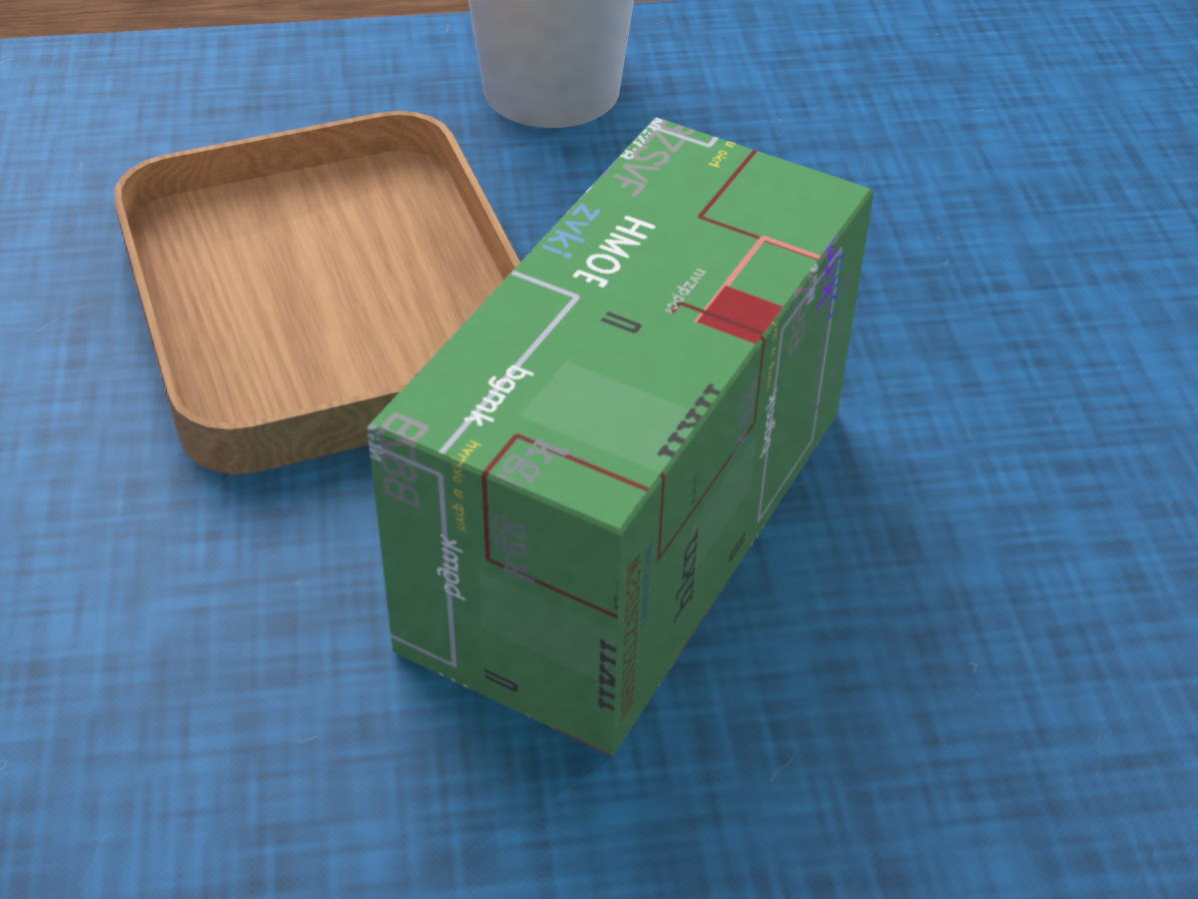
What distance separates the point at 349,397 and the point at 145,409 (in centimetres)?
5.6

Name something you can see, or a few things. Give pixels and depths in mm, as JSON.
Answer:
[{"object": "box", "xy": [617, 428], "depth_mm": 353}]

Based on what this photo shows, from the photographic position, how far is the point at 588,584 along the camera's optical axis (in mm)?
349

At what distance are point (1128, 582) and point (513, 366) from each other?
0.562ft

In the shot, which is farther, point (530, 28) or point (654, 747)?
point (530, 28)

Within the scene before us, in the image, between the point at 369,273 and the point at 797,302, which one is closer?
the point at 797,302

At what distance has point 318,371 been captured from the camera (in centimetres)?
47.2

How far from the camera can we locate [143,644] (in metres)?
0.408

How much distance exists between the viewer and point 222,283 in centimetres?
49.7

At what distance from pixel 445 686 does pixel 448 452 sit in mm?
78

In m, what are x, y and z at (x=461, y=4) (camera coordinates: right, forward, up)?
(-0.187, 2.319, 0.606)

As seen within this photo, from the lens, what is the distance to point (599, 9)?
52.7 centimetres

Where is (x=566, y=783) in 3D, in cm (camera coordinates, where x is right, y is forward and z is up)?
(-0.7, 38.3, -7.5)

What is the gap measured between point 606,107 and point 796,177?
0.537 ft

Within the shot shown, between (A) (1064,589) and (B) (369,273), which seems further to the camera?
(B) (369,273)

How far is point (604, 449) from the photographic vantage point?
0.348 m

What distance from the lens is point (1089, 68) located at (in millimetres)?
589

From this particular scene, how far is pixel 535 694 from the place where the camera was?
387 millimetres
